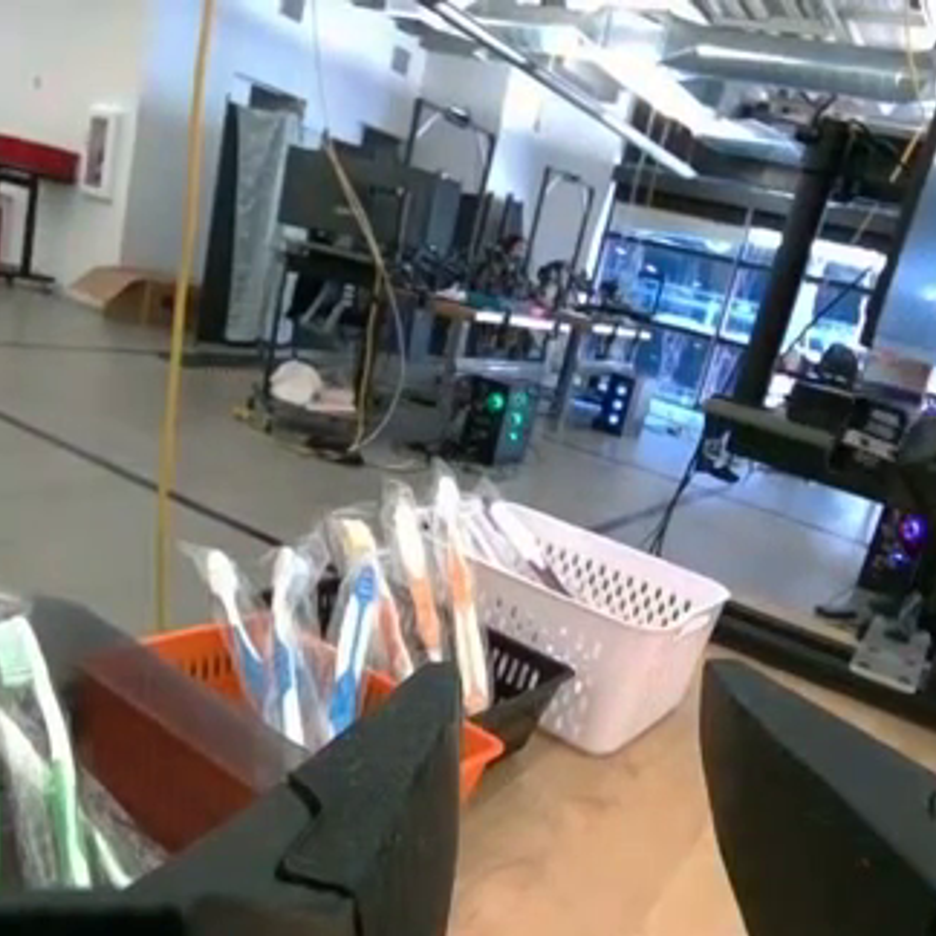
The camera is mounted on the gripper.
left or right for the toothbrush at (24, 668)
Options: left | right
left
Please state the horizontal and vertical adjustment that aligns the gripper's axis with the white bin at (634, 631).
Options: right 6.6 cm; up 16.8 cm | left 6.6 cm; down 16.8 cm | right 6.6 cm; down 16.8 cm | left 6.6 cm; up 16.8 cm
right 6.6 cm; down 16.8 cm
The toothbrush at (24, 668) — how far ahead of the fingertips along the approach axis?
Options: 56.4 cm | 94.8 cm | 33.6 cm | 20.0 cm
20.0 cm
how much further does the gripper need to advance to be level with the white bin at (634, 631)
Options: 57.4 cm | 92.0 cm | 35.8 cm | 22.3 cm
35.8 cm
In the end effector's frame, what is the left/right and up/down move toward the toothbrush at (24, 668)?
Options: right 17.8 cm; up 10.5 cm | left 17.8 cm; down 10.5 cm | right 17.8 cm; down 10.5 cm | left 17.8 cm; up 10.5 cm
left 17.8 cm; down 10.5 cm
